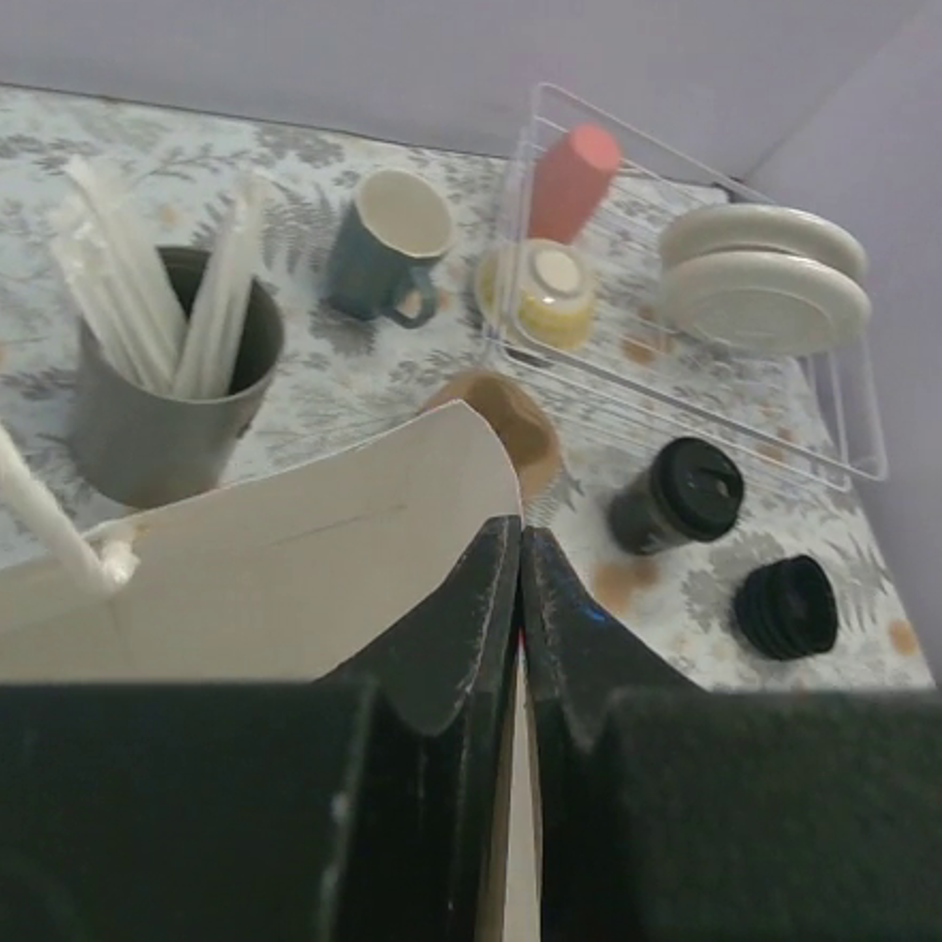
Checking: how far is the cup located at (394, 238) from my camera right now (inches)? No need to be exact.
25 in
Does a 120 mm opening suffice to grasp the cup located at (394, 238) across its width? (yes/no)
yes
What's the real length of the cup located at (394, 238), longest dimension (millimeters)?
118 mm
